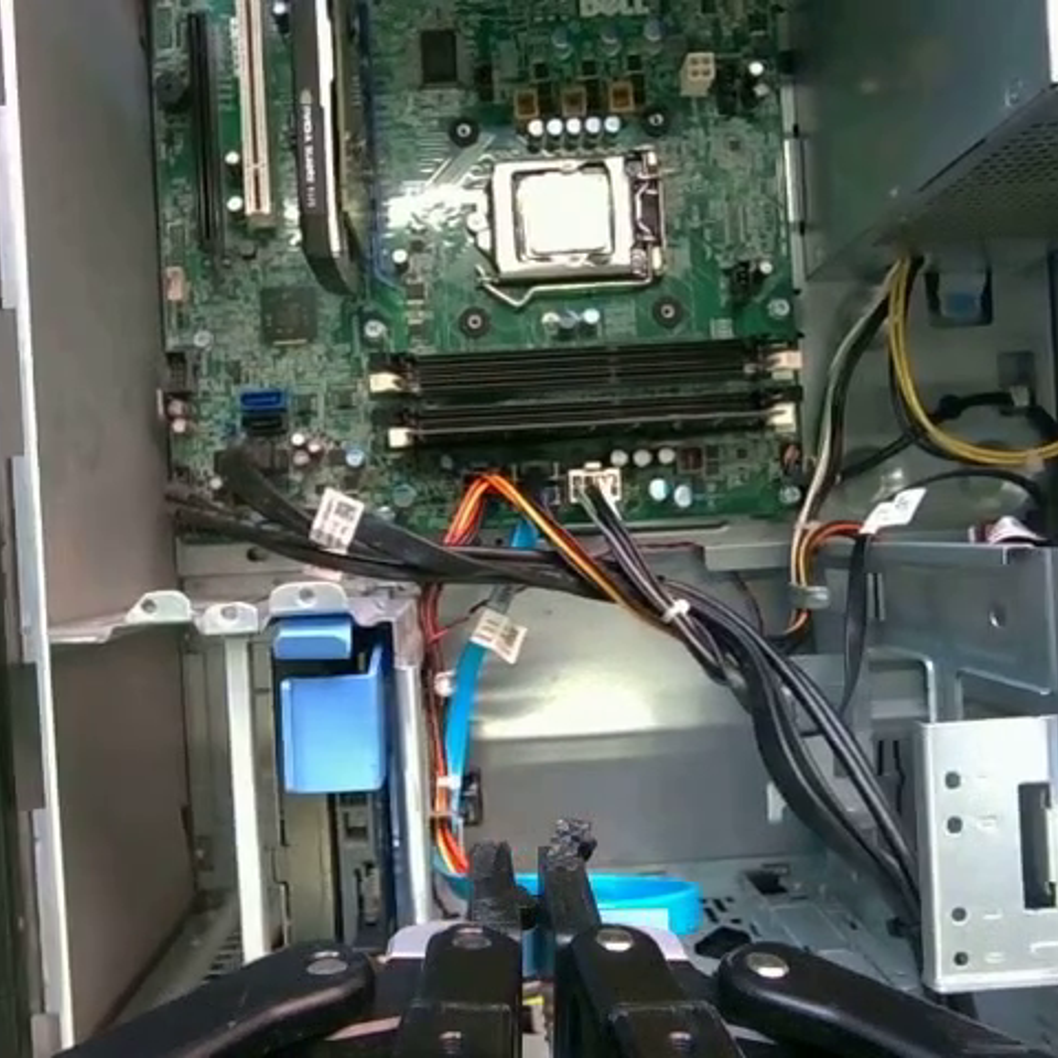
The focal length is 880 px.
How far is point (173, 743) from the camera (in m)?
0.333
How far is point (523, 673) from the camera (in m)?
0.355
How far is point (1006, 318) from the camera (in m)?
0.349
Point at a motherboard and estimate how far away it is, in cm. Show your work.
Location: (477, 232)
Endpoints: (164, 266), (790, 266)
Span in pixels = 790 - 164 = 626 px
True span ≈ 24.4 cm
Depth = focal length · true span / span in pixels = 880 · 24.4 / 626 = 34.3 cm
